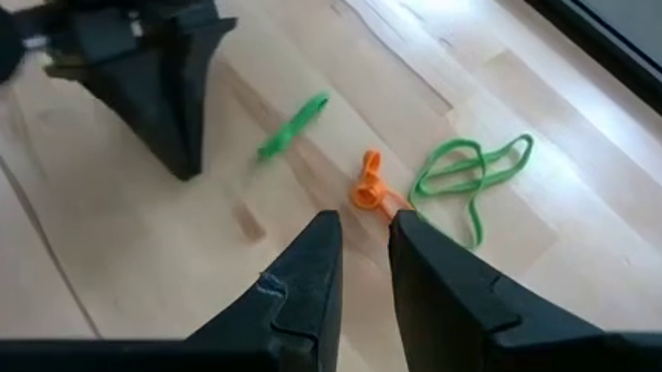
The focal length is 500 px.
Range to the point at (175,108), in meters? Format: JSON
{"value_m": 0.234}

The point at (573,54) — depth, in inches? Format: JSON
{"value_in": 14.0}

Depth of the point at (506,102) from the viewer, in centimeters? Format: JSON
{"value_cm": 32.2}

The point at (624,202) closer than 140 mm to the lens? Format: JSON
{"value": false}

